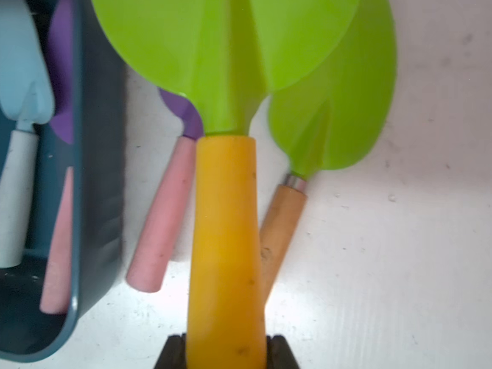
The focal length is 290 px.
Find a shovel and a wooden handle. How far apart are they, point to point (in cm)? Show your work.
Shovel: pixel (328, 112), depth ≈ 19.1 cm
Wooden handle: pixel (289, 200), depth ≈ 18.5 cm
Gap in the image plane ≈ 6.1 cm
Depth gap = 19.1 − 18.5 = 0.6 cm
Straight-line distance = √(gap in the image plane² + depth gap²) = √(6.1² + 0.6²) = 6.1 cm
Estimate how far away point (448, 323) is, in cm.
19.0
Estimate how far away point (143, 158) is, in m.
0.224
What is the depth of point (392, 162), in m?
0.188
